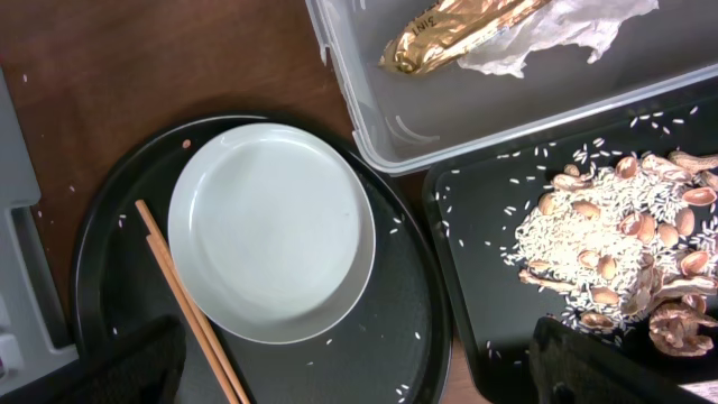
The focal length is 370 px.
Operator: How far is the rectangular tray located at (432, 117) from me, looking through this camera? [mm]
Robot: 289 millimeters
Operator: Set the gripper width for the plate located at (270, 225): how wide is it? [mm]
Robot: 182 millimeters
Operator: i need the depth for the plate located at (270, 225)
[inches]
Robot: 12.7 inches
